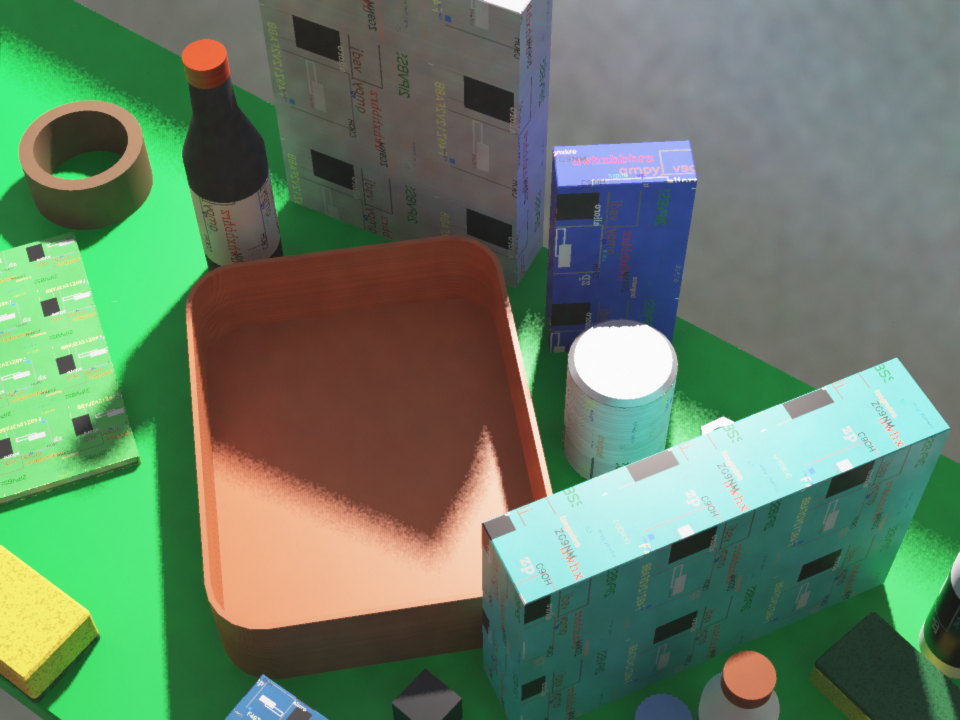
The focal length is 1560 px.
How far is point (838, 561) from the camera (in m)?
1.00
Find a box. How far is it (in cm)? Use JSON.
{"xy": [617, 236], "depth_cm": 108.2}
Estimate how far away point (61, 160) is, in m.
1.31
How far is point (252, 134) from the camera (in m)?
1.11
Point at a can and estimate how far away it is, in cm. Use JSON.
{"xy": [617, 396], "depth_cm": 103.3}
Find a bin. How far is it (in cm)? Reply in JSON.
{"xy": [356, 450], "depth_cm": 113.6}
